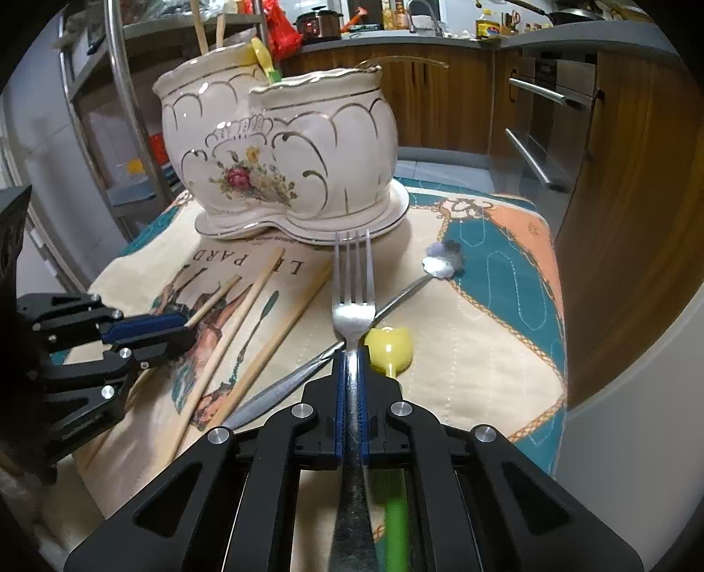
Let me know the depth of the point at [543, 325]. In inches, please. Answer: 5.0
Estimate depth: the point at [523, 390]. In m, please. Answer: 0.106
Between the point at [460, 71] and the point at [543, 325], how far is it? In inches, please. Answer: 59.0
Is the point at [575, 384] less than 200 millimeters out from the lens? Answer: No.
